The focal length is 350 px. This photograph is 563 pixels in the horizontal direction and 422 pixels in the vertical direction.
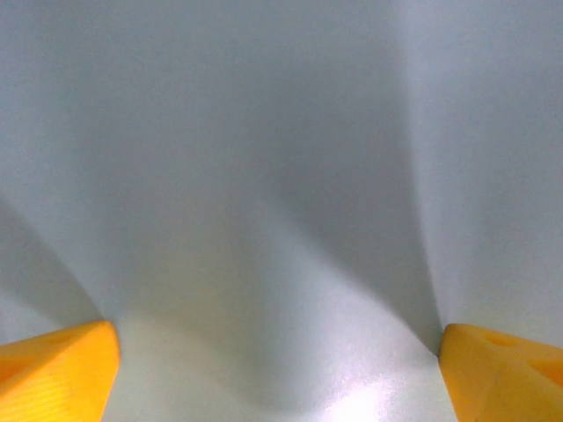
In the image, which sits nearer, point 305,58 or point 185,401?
point 305,58

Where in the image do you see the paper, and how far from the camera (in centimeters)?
(281, 132), 8.1 centimeters

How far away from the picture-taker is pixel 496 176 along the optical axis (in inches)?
3.25

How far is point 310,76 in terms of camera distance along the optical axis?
0.078 metres

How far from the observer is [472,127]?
8.0 cm

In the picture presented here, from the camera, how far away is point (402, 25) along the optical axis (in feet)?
0.247

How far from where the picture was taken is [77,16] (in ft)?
0.250

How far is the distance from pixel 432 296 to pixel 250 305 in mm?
48

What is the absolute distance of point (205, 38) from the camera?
0.252 ft

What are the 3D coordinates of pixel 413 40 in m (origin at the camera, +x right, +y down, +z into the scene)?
(0.030, -0.038, 0.076)

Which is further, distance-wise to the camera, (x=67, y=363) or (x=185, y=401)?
(x=185, y=401)

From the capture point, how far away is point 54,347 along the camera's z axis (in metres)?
0.076

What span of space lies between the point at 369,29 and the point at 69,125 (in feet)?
0.238

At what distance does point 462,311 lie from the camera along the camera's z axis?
90 mm

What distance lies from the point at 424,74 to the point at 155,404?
0.112 metres

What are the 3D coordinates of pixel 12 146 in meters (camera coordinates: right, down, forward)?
(-0.063, -0.016, 0.083)

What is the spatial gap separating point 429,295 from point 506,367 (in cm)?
2.4
